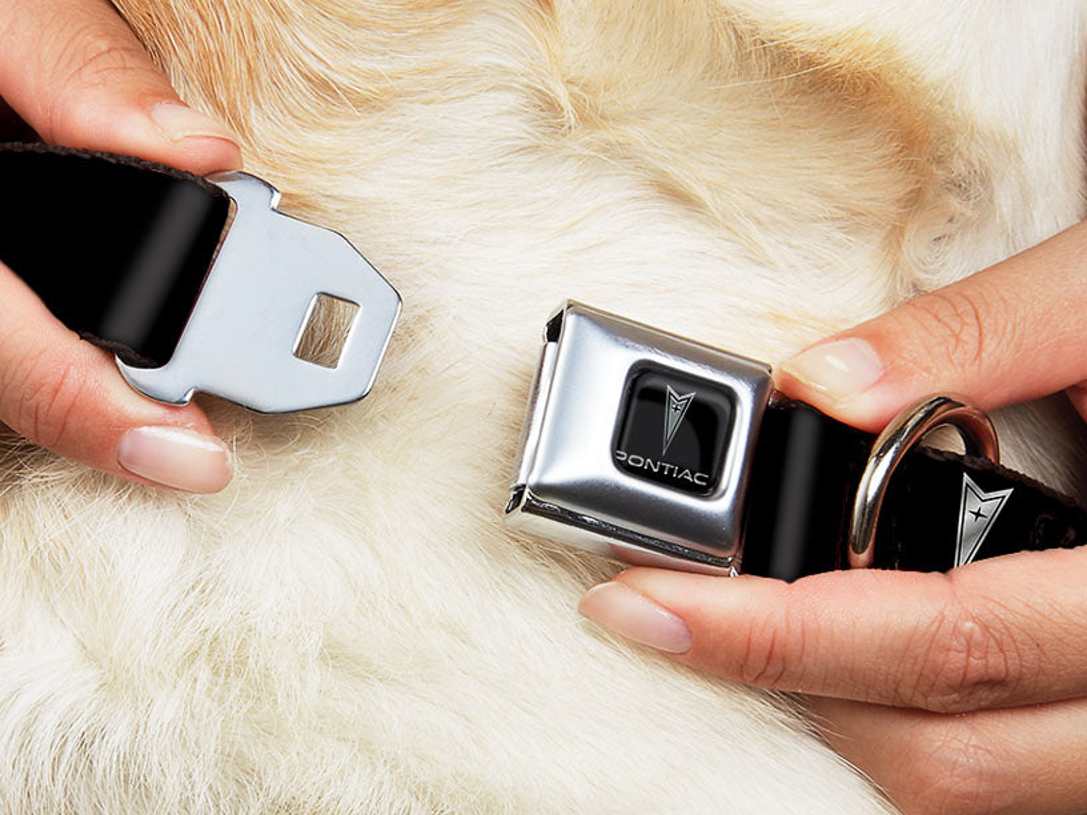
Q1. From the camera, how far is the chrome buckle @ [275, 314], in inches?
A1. 9 in

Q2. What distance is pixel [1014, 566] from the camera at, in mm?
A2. 242 mm

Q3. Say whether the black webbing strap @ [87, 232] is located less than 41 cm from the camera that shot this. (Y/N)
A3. Y

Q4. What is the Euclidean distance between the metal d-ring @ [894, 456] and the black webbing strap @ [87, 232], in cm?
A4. 11 cm

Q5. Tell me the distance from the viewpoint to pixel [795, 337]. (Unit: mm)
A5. 248 mm

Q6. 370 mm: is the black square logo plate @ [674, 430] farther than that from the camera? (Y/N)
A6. N

